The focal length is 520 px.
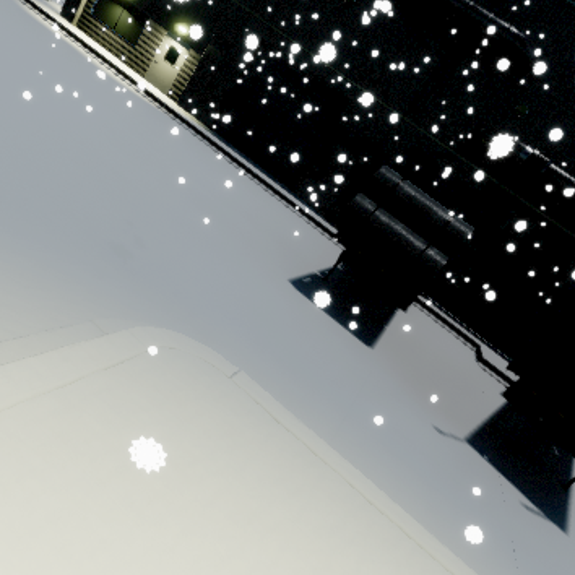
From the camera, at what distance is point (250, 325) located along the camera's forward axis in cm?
821

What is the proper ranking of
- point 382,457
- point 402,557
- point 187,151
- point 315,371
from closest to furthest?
point 402,557 < point 382,457 < point 315,371 < point 187,151

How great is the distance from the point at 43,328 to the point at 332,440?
12.5 ft

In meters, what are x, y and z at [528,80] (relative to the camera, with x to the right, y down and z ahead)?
(8.71, -7.47, 21.14)

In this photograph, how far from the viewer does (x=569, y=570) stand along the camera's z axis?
7948 mm

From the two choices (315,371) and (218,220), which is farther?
(218,220)

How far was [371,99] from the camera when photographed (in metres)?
6.37

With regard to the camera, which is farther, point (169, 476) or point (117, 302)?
point (117, 302)

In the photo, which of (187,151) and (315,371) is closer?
(315,371)

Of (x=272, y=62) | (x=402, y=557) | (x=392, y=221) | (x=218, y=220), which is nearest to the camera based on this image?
(x=402, y=557)

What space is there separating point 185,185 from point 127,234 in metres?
5.58

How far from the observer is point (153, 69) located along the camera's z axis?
2535cm

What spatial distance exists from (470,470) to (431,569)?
425cm

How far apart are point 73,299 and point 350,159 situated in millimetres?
18824

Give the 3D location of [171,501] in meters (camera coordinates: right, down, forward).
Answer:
(-0.85, 1.56, 3.58)

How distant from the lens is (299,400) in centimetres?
703

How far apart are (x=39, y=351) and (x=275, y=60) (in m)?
22.3

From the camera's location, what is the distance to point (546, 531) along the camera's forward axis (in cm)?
873

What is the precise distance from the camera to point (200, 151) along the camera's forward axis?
767 inches

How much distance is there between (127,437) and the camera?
151 inches

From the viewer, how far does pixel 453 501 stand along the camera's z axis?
745 centimetres

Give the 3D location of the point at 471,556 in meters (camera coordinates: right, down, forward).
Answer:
(2.24, 3.34, 6.40)

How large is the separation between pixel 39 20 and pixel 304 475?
24.5 meters
